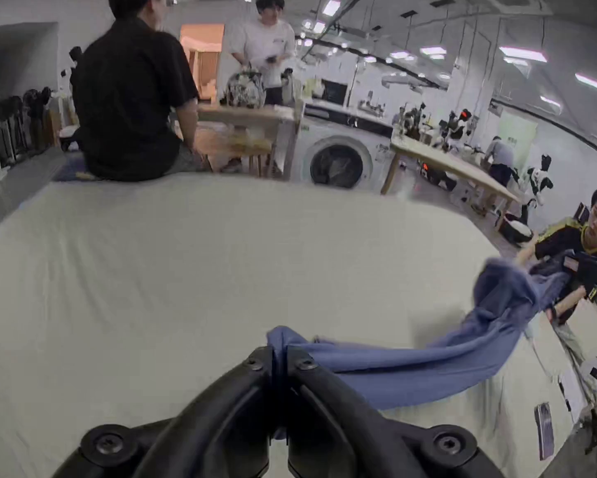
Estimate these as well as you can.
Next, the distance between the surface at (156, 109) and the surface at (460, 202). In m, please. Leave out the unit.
4.55
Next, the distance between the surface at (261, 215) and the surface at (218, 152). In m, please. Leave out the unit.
0.99
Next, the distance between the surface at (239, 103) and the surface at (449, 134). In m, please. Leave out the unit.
4.03
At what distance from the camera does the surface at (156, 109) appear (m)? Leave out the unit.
0.59
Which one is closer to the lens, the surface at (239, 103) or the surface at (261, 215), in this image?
surface at (261, 215)
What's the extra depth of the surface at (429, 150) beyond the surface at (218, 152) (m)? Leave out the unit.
0.31
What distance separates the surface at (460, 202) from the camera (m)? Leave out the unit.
3.62
